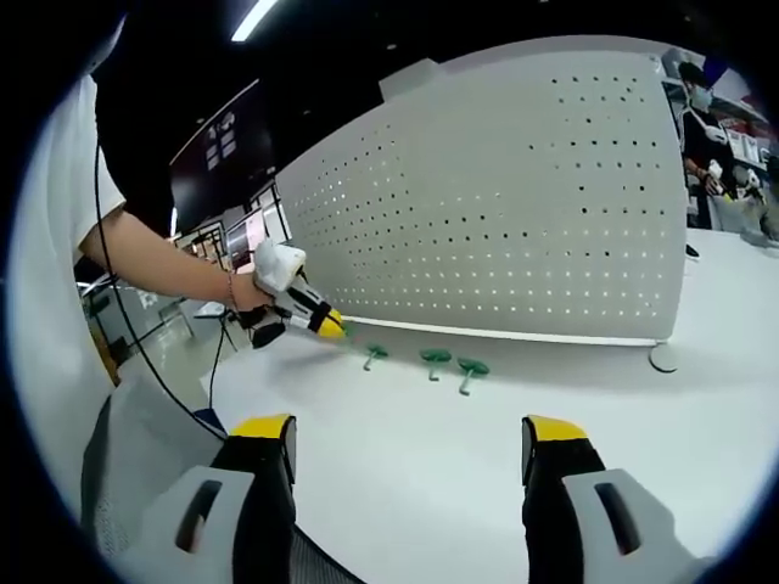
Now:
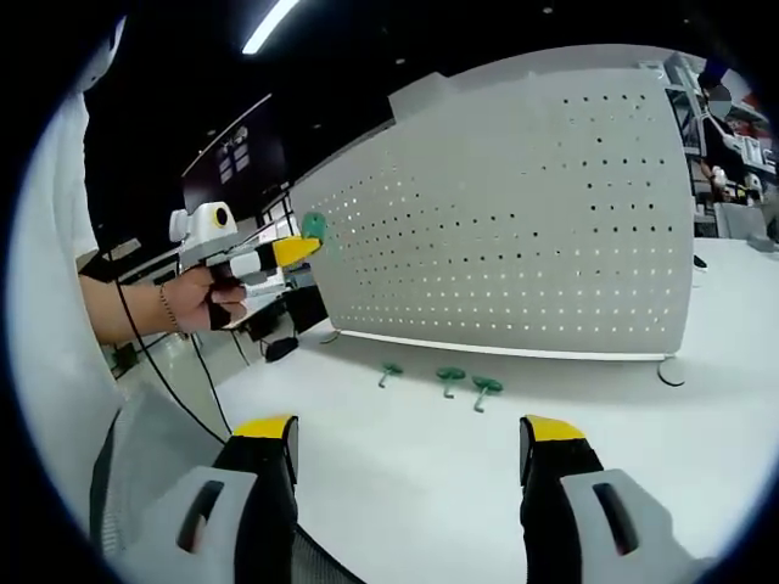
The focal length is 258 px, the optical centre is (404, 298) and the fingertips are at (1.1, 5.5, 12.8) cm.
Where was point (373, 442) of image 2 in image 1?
[359, 426]
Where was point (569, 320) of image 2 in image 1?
[557, 302]
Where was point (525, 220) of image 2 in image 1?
[512, 201]
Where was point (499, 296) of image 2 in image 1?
[485, 276]
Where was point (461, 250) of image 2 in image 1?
[447, 231]
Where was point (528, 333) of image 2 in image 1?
[515, 315]
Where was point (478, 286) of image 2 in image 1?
[464, 267]
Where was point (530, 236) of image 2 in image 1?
[517, 217]
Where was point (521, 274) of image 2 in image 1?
[508, 254]
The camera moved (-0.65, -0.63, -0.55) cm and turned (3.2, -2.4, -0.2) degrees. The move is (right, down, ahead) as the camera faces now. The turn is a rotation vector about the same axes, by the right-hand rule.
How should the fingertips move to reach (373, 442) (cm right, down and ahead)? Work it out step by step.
In image 1: (359, 426)
Lens distortion: too large to triangulate
Estimated depth ≈ 27.5 cm
Right of the camera ≈ -3.7 cm
Down from the camera ≈ 17.3 cm
From the fingertips = (right, down, depth) - fingertips = (-3.7, 17.3, 27.5) - (1.1, 5.5, 12.8) = (-4.8, 11.8, 14.7) cm
Between the fingers? no
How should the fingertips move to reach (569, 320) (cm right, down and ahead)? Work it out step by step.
In image 1: (557, 302)
Lens distortion: too large to triangulate
Estimated depth ≈ 29.1 cm
Right of the camera ≈ 21.9 cm
Down from the camera ≈ 2.9 cm
From the fingertips = (right, down, depth) - fingertips = (21.9, 2.9, 29.1) - (1.1, 5.5, 12.8) = (20.8, -2.6, 16.3) cm
Between the fingers? no
